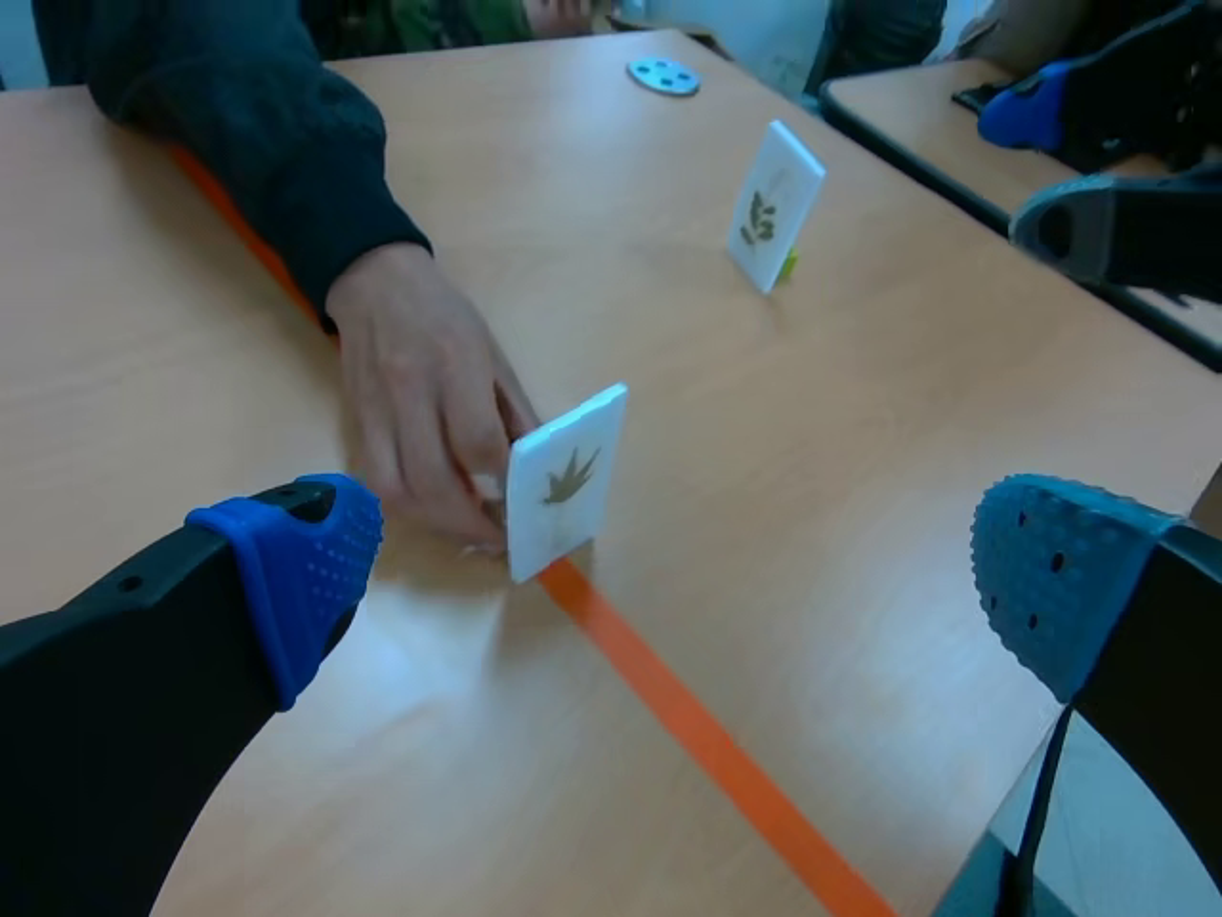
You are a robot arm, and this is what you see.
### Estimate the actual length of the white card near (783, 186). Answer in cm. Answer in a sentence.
The longest visible dimension of the white card near (783, 186) is 9.4 centimeters.

